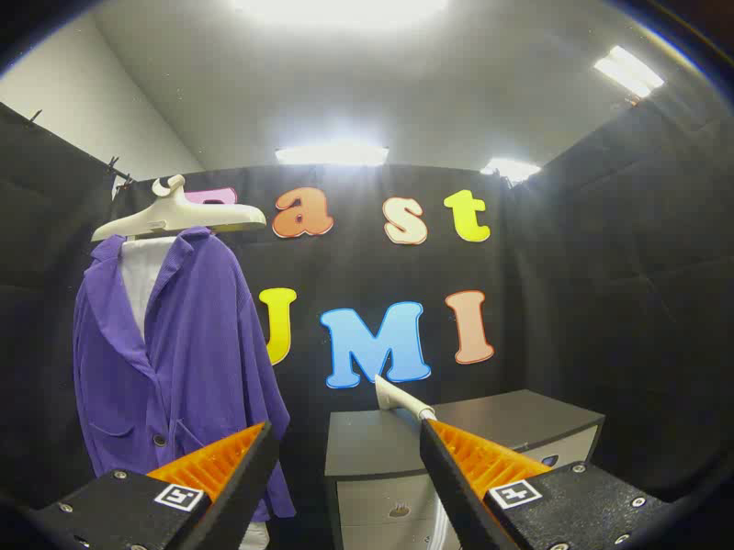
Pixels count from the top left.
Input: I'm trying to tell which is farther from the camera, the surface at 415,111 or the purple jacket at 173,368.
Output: the surface at 415,111
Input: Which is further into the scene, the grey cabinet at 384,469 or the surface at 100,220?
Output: the surface at 100,220
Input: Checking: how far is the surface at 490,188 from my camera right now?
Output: approximately 129.2 centimeters
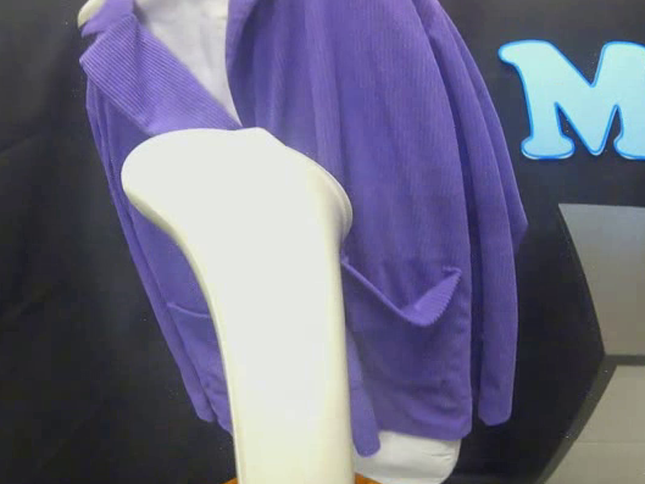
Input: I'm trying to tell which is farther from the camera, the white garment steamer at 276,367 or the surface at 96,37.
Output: the surface at 96,37
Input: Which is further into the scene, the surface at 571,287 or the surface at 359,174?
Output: the surface at 571,287
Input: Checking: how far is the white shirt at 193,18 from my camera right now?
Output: approximately 28.4 centimeters
